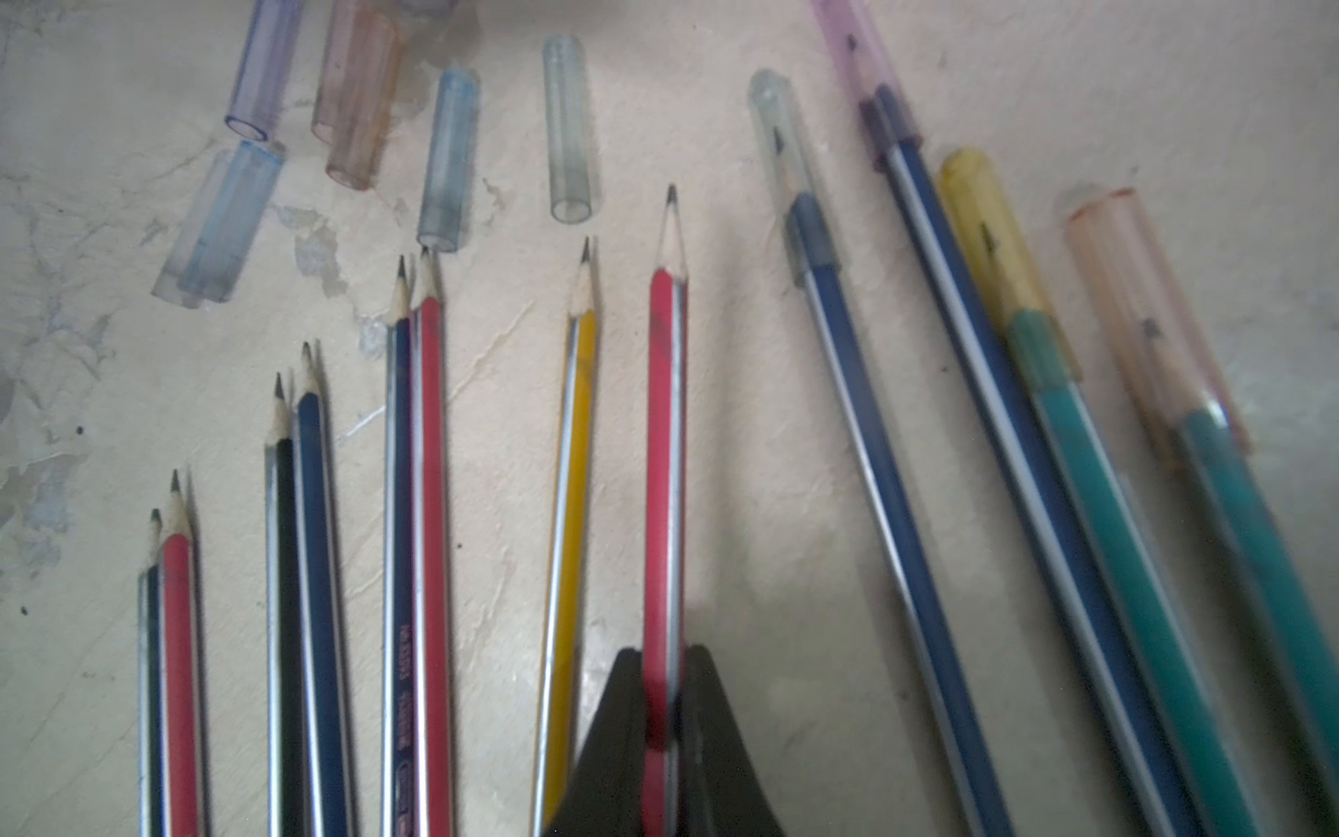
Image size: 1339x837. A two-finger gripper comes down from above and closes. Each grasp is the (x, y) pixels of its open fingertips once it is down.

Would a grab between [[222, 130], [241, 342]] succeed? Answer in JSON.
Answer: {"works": false, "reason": "slips"}

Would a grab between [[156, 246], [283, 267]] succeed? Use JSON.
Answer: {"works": true}

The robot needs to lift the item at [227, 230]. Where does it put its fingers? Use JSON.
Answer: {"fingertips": [[158, 358], [294, 99]]}

